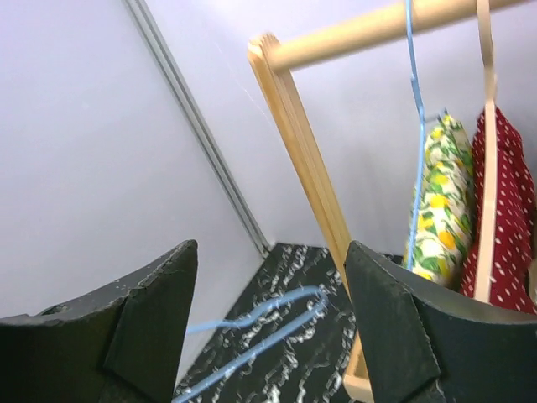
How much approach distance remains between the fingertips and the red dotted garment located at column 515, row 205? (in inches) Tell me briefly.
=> About 5.0 in.
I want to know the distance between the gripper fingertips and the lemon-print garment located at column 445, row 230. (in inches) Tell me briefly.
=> About 10.8 in straight-line.
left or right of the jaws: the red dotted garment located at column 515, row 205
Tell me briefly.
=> The red dotted garment located at column 515, row 205? right.
